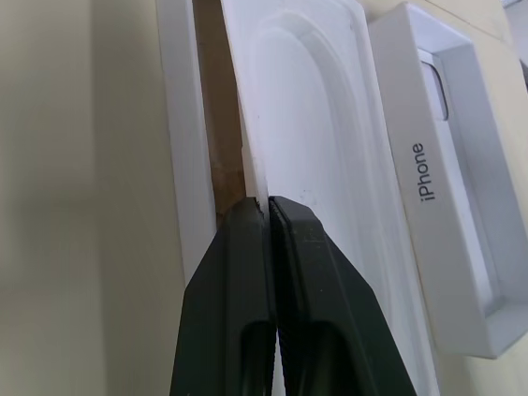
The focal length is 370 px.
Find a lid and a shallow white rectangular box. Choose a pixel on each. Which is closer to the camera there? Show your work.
Lid: pixel (298, 32), depth ~ 15.7 cm
Shallow white rectangular box: pixel (491, 245), depth ~ 26.5 cm
Depths: 15.7 < 26.5
Answer: lid
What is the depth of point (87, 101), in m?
0.11
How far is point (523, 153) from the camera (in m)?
0.38
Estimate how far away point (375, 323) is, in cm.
6.1
